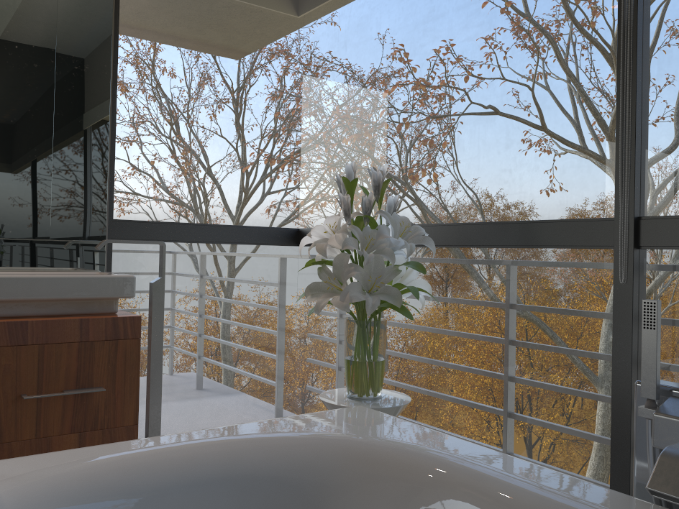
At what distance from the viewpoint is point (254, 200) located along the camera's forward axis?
19.5 feet

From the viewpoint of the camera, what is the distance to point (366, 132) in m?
12.4

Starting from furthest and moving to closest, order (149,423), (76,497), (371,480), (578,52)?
(578,52) > (149,423) > (371,480) > (76,497)

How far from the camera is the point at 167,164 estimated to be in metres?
5.40

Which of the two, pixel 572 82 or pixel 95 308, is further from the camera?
pixel 572 82

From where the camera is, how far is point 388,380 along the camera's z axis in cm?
684

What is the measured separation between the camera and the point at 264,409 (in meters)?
8.35

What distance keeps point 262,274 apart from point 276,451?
4.36 m

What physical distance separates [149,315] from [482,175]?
2609 millimetres

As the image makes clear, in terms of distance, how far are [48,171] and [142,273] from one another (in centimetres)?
609

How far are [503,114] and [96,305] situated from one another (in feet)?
33.9

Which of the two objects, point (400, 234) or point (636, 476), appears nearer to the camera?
point (636, 476)

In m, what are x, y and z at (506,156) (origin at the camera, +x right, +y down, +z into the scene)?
(1.11, -0.66, 4.25)

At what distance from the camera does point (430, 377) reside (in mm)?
50785

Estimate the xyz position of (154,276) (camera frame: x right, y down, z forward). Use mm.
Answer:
(-1510, 178, 5204)

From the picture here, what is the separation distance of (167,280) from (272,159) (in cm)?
978

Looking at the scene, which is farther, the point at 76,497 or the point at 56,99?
the point at 56,99

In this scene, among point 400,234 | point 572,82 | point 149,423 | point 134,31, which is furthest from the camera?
point 572,82

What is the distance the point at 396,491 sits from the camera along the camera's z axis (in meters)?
1.44

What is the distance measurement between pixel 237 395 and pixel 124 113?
432 centimetres

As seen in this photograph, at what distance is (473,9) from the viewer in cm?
456

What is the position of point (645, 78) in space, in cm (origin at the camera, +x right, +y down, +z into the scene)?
(249, -143, 516)

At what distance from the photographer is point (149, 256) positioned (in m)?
5.20
